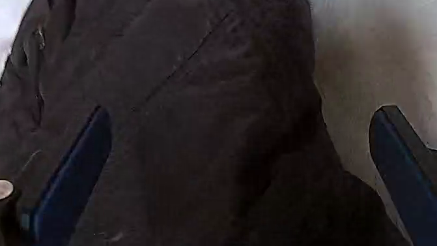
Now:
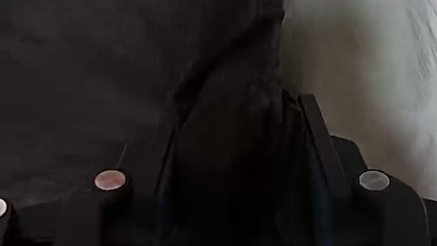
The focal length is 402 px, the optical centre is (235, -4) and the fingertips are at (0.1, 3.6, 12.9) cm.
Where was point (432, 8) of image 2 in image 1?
[432, 79]
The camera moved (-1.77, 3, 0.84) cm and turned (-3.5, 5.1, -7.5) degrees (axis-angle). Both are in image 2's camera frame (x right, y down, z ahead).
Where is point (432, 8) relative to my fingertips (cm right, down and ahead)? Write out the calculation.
In image 1: (432, 79)
Lens distortion: too large to triangulate
Depth by eye ≈ 15.2 cm
Right of the camera ≈ 8.1 cm
Down from the camera ≈ 0.5 cm
From the fingertips = (right, down, depth) − fingertips = (8.1, 0.5, 15.2) − (0.1, 3.6, 12.9) = (8.0, -3.1, 2.3) cm
Between the fingers? no
